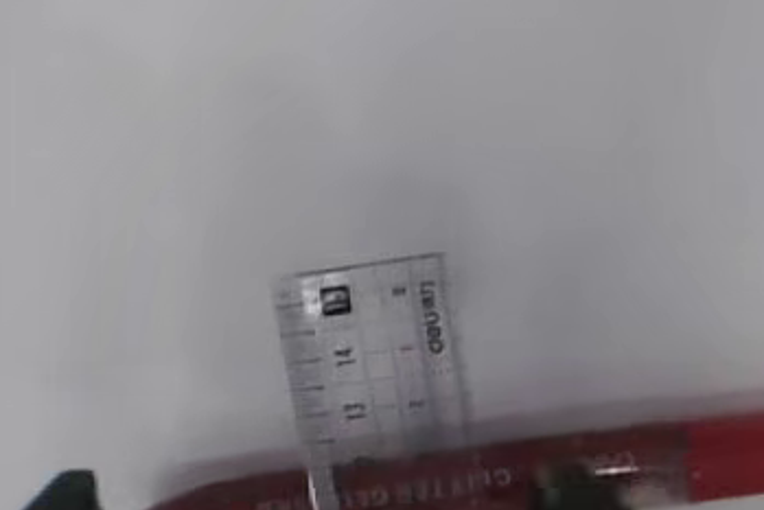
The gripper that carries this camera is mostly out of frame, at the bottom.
Which way, and how far, should the hand shift sideways to be centered on the red glue pen at 513,480 (centimetres)? Reply in plain English. 3.6 cm to the right.
how far forward along the tool axis is the red glue pen at 513,480 relative to the finger tips
In centimetres, please. Reply in plain English. 5.4 cm forward.
